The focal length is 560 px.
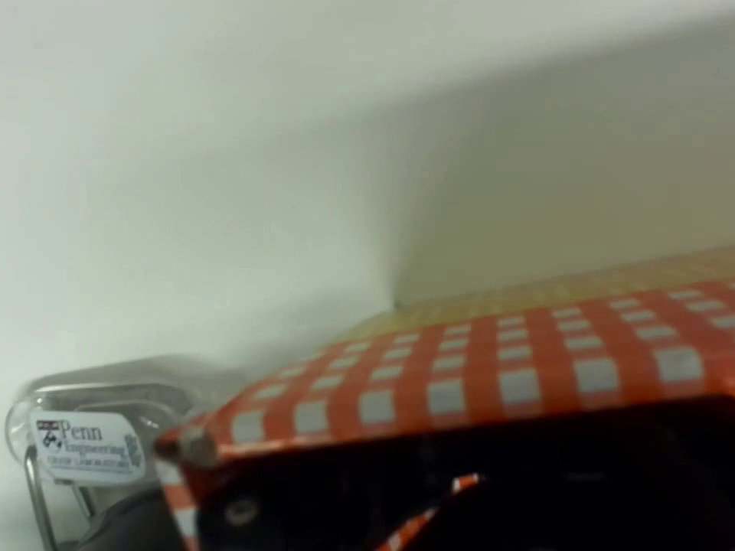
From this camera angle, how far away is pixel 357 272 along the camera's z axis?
0.599ft

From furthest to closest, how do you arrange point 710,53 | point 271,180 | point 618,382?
point 271,180, point 710,53, point 618,382

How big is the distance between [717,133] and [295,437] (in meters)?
0.140

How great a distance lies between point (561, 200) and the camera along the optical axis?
163mm

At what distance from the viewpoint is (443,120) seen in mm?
161

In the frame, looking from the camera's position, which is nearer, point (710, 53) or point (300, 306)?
point (710, 53)

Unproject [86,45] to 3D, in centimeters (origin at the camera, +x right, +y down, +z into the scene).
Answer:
(-8.4, -6.9, 17.3)

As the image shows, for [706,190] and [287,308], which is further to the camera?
[287,308]

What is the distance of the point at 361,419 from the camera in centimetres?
8.4

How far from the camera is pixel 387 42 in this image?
0.514 feet

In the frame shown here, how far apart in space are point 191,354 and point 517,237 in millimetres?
121

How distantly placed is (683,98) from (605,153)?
2.4 cm

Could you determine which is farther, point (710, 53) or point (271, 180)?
point (271, 180)

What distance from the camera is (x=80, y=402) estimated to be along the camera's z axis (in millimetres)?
204

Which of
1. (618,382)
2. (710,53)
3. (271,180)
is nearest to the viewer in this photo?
(618,382)

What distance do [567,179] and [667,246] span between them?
3.6cm

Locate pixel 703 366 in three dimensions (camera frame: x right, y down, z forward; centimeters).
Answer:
(4.3, 1.2, 7.0)

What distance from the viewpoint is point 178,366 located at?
0.681 ft

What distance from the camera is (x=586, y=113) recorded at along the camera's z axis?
0.503 feet

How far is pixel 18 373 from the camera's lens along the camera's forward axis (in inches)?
8.71

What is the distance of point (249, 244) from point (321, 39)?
0.067 metres

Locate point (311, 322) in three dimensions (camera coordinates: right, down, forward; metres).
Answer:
(-0.019, 0.016, 0.192)

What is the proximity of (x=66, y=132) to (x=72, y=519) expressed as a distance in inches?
6.17
